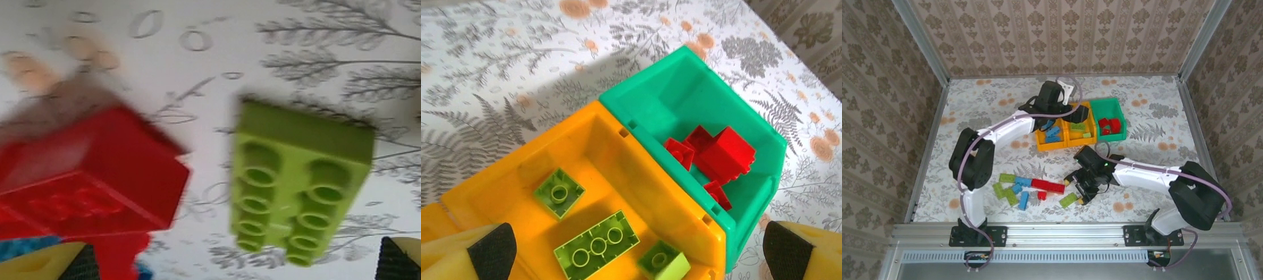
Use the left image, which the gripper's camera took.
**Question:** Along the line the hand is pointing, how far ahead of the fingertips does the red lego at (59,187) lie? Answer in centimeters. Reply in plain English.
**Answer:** The along-axis distance from the fingertips to the red lego at (59,187) works out to 3.2 cm.

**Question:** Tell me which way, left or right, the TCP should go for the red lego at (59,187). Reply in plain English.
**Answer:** In this image, the red lego at (59,187) sits on the gripper's left.

